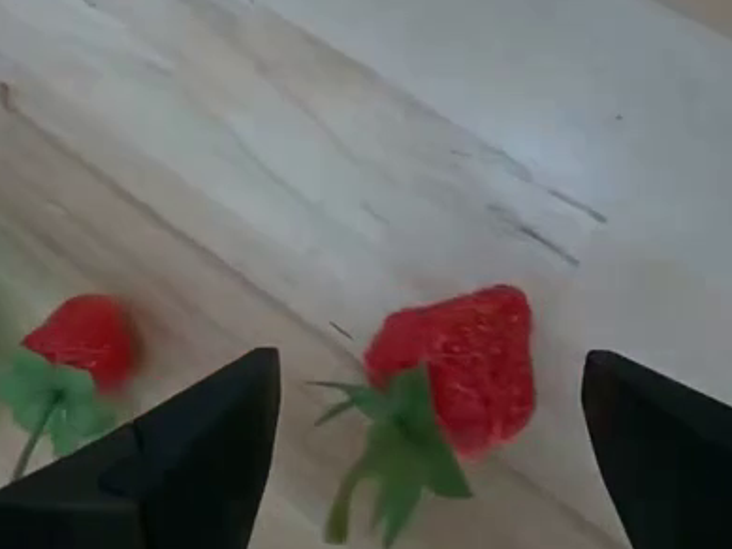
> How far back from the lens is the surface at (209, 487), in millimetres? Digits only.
75
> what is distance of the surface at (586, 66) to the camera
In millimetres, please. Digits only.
128
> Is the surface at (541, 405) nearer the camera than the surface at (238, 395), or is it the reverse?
surface at (238, 395)
